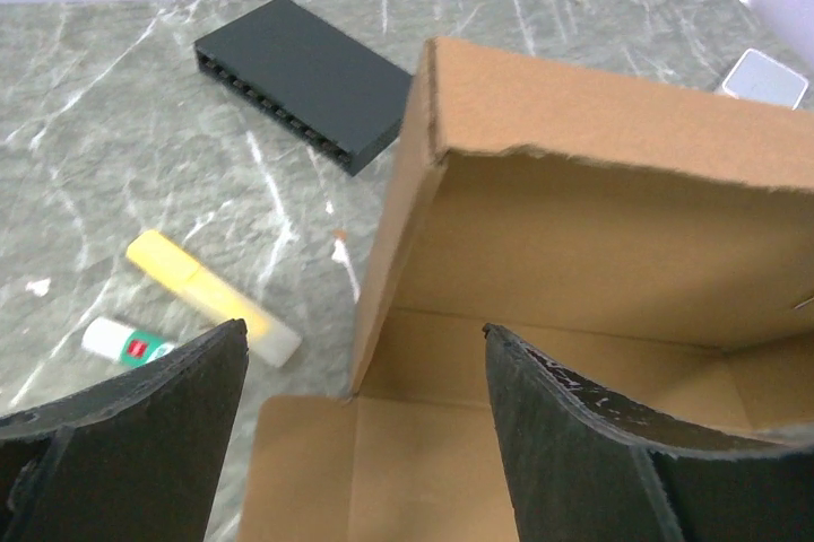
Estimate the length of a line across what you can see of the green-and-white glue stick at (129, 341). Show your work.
Physical size ≈ 1.8 cm
Edges: (122, 363), (134, 328)
Size in pixels = √((134 - 122)² + (363 - 328)²) = 37 px
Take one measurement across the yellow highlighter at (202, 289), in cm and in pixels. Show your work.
Physical size ≈ 11.5 cm
Edges: (134, 239), (291, 354)
Size in pixels = √((291 - 134)² + (354 - 239)²) = 195 px
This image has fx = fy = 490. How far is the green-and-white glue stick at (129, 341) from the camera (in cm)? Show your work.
Depth = focal length × physical size / size in pixels = 490 × 1.8 / 37 = 23.8 cm
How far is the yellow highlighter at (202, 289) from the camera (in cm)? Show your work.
Depth = focal length × physical size / size in pixels = 490 × 11.5 / 195 = 28.9 cm
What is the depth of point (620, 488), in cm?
6.4
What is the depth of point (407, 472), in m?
0.26
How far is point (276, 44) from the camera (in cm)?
38.1
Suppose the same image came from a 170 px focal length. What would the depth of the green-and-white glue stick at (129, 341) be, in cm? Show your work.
Depth = focal length × physical size / size in pixels = 170 × 1.8 / 37 = 8.3 cm
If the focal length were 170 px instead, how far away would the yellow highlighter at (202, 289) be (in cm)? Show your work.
Depth = focal length × physical size / size in pixels = 170 × 11.5 / 195 = 10.0 cm
